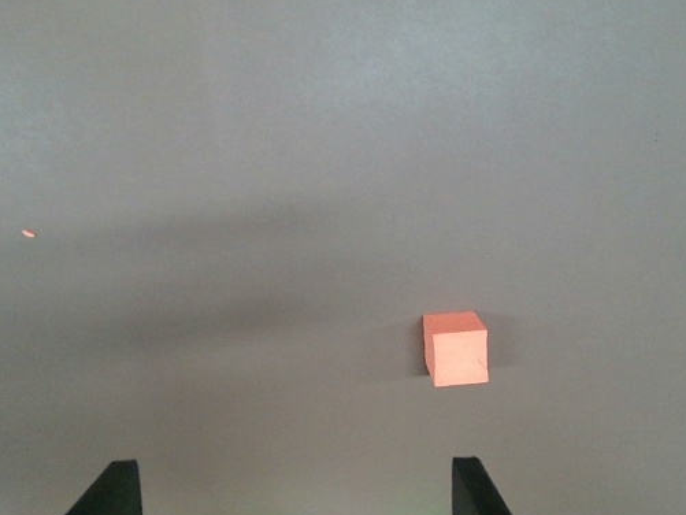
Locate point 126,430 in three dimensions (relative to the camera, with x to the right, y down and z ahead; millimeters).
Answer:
(-274, 220, 657)

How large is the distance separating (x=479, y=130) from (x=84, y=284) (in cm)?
48.0

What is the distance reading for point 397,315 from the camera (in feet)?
2.043

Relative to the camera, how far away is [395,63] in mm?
555

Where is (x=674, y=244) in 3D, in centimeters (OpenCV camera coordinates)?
(37.5, -1.5, 60.3)

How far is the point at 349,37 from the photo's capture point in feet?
1.801

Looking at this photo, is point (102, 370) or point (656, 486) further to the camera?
point (656, 486)

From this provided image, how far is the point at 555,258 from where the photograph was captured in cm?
60.7

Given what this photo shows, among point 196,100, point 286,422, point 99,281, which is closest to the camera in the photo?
point 196,100

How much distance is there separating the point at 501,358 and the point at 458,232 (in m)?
0.166

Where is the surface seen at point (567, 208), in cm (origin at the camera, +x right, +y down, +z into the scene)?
(24.9, -5.4, 59.3)

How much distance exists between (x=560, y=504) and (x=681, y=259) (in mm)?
347

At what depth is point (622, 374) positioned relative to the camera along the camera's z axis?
2.108 feet

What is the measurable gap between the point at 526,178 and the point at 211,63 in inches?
14.10

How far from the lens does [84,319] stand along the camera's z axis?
2.039 feet

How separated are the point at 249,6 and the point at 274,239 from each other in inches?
9.53

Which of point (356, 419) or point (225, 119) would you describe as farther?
point (356, 419)

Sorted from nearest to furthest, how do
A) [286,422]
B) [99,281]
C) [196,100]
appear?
[196,100] < [99,281] < [286,422]

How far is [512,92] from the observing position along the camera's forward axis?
563mm

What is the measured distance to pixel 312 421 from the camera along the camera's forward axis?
65.5cm

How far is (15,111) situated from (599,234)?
2.149 ft

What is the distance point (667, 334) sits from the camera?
630 mm

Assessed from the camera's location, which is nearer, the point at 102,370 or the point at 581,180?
the point at 581,180
